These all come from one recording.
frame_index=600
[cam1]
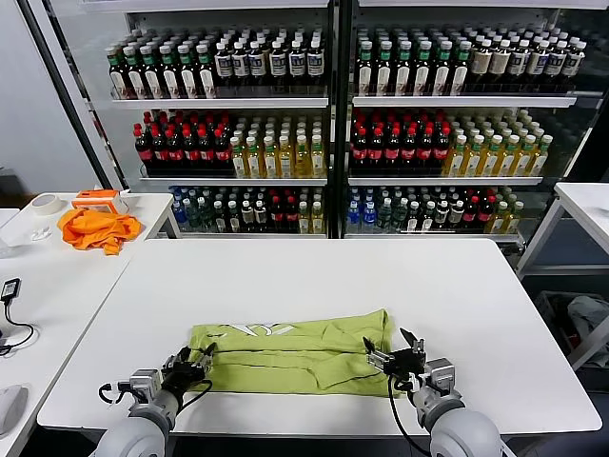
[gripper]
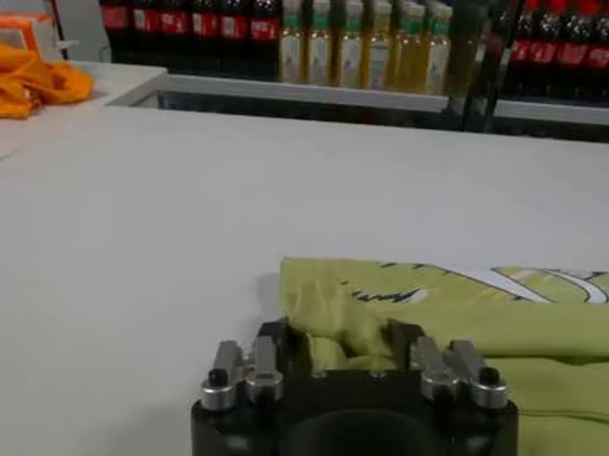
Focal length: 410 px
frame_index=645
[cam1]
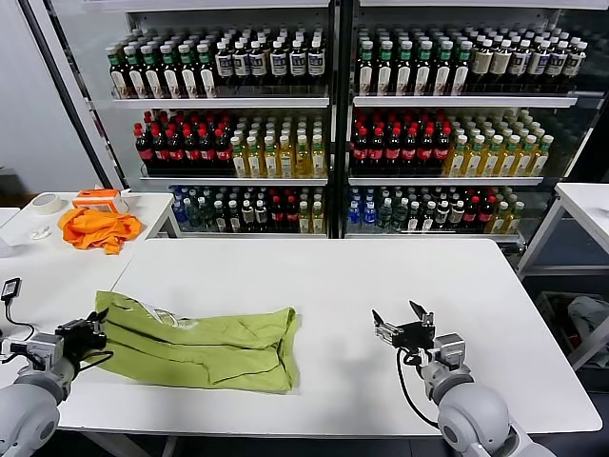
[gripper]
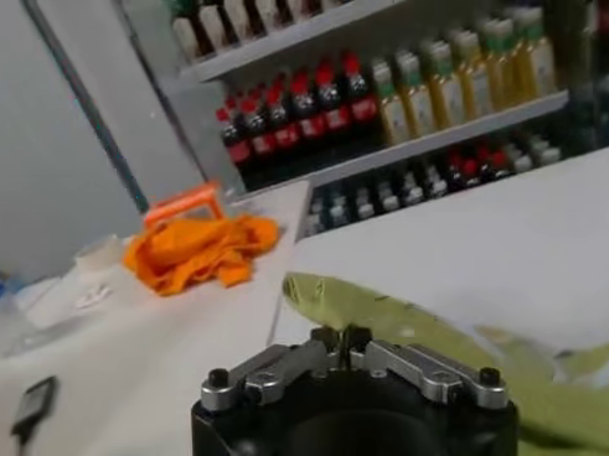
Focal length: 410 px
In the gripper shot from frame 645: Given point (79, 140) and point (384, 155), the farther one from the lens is point (79, 140).
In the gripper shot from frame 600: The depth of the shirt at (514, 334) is 241 mm.
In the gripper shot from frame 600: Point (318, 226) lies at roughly 336 mm from the camera.
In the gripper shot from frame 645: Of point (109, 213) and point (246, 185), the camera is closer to point (246, 185).
